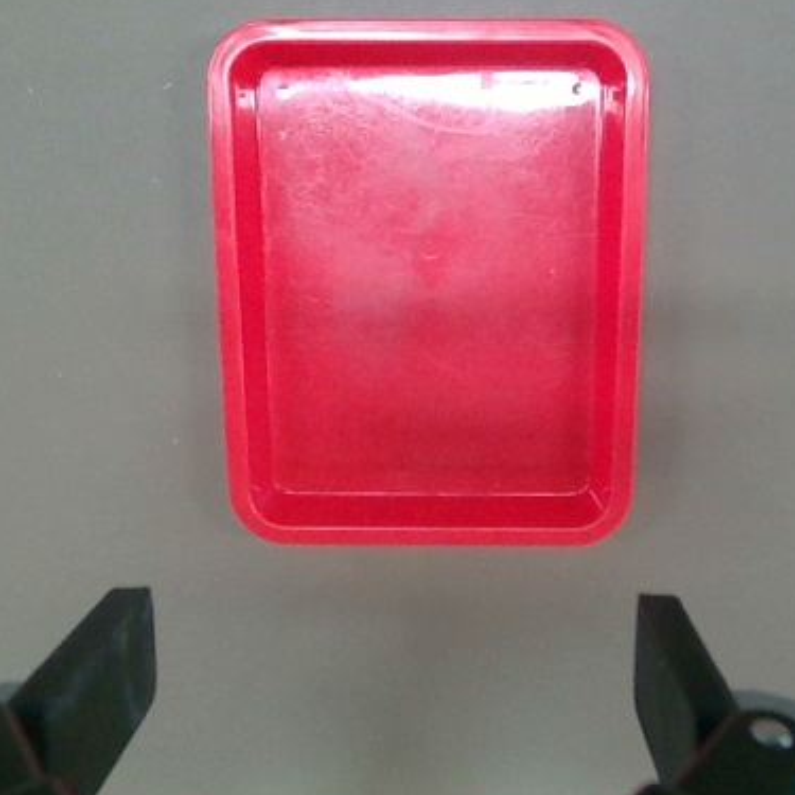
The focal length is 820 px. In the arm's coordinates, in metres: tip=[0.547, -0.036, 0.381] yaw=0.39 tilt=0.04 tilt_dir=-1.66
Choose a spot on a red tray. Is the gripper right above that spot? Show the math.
Red tray: at (427, 289)
Where the gripper would land: (446, 314)
Gap right in the picture ≈ -0.012 m
Gap up in the picture ≈ 0.017 m
Picture right, in the arm's axes = (cos(yaw), sin(yaw)) = (cos(0.39), sin(0.39)) = (0.925, 0.380)
Picture up, in the arm's axes = (-sin(yaw), cos(yaw)) = (-0.380, 0.925)
Move = gap right × picture right + gap up × picture up = -0.012 × (0.925, 0.380) + 0.017 × (-0.380, 0.925) = (-0.018, 0.011) m
Target = tip + move = (0.547, -0.036) + (-0.018, 0.011) = (0.529, -0.025) m
Distance to move = √((-0.018)² + 0.011²) = 0.021 m
Lined up (within 0.02 m)? 0.021 ≥ 0.02, so no
